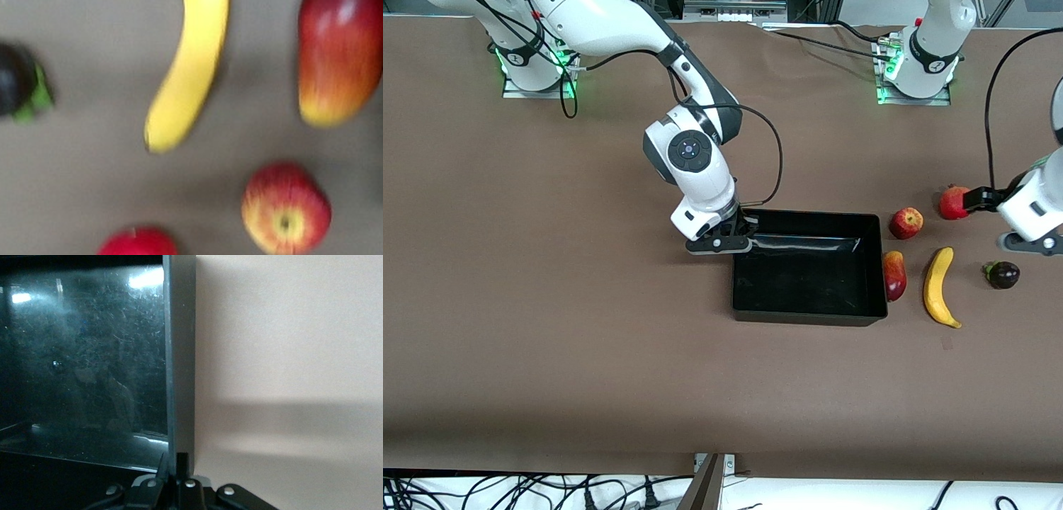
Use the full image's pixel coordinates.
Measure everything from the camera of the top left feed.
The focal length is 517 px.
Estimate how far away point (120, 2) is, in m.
0.399
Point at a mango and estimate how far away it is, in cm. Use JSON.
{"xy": [342, 41], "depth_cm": 34.6}
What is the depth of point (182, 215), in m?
0.465
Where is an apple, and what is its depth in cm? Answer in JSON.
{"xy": [285, 211], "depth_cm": 39.0}
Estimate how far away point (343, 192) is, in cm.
44.6
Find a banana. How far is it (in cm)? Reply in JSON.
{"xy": [189, 13], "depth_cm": 36.7}
